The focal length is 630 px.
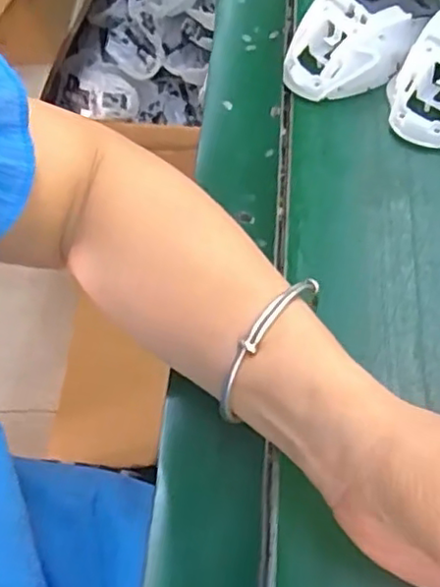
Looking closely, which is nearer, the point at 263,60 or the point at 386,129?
the point at 386,129

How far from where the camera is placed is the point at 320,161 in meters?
0.376

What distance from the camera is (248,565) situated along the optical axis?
275 mm

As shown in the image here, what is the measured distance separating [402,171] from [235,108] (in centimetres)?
11.3

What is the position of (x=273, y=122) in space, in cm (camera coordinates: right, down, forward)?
(3.5, -10.6, 38.4)

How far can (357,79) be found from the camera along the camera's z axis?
1.240 feet

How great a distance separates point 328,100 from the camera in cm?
39.1

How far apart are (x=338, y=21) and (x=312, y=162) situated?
3.64 inches

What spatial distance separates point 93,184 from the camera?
310mm

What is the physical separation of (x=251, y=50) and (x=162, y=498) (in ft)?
0.952

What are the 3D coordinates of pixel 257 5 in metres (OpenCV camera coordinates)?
(0.029, -0.204, 0.440)

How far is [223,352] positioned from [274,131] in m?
0.179

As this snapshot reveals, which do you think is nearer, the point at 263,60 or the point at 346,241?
the point at 346,241

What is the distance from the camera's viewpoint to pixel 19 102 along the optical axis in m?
0.267

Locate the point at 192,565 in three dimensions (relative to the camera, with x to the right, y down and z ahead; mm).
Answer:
(-10, 116, 275)

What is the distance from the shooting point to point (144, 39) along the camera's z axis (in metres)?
0.897

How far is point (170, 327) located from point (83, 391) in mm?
616

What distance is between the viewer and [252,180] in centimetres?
36.5

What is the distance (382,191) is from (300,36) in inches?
4.74

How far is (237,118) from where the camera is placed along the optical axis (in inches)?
15.48
